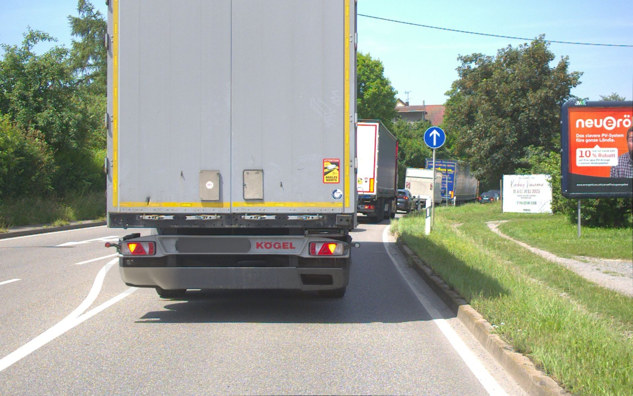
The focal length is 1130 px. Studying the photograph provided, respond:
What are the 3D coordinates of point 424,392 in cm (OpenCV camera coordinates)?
(79, 142, 813)

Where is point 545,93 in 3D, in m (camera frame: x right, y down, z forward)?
(11.19, -4.82, 54.81)

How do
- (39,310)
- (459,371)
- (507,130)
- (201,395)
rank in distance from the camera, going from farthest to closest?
1. (507,130)
2. (39,310)
3. (459,371)
4. (201,395)

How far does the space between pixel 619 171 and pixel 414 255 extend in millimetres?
12822

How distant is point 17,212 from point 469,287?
20597mm

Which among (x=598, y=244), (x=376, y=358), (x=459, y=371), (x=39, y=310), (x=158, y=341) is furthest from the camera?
(x=598, y=244)

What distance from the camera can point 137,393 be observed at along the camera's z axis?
796 centimetres

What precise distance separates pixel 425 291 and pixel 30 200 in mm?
20934

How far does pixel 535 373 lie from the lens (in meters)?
8.12

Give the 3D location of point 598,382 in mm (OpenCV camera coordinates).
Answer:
(1865, 1231, 7423)

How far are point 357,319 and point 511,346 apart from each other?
112 inches

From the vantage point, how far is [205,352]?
1078 centimetres

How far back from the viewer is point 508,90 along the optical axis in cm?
5727

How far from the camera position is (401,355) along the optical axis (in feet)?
31.8

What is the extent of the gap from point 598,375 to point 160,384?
313 centimetres

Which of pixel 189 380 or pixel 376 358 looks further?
pixel 376 358

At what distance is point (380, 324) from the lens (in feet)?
38.3

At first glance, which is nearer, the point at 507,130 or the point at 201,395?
the point at 201,395

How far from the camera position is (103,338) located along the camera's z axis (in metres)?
10.7

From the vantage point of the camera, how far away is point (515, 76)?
5702 cm

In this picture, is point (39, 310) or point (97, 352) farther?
point (39, 310)

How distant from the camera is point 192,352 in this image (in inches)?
391

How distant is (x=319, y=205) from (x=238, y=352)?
6.54ft
